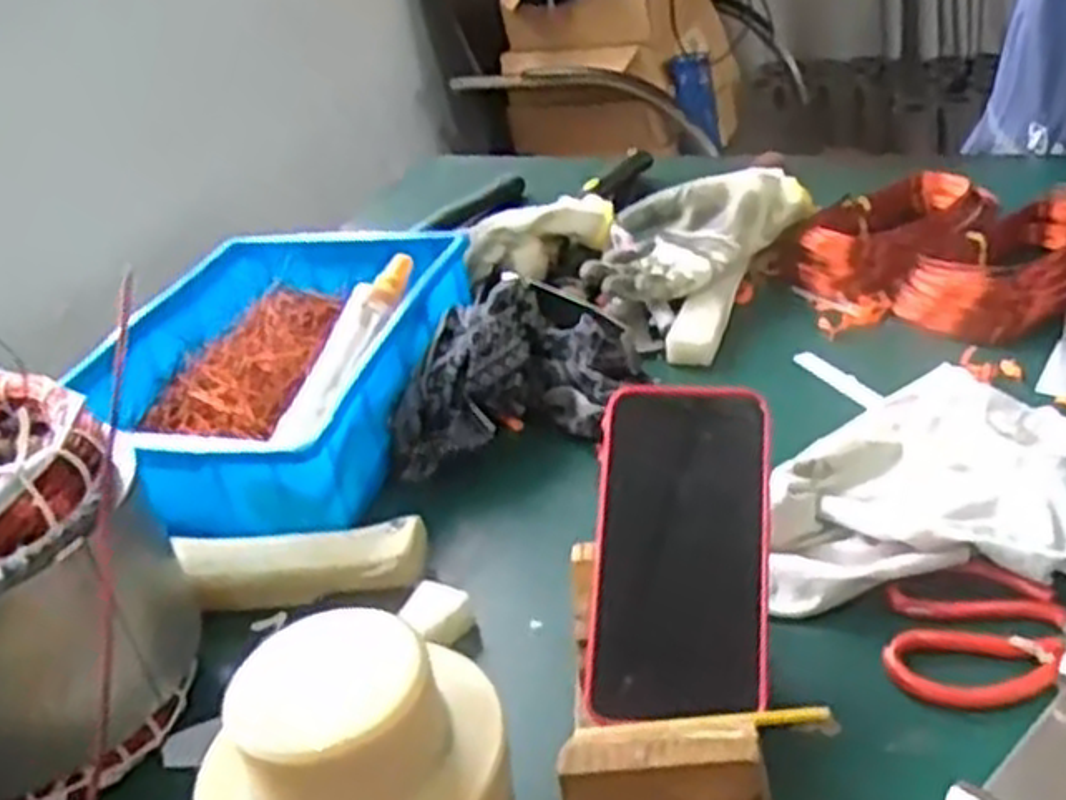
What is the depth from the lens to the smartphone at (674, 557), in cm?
53.5
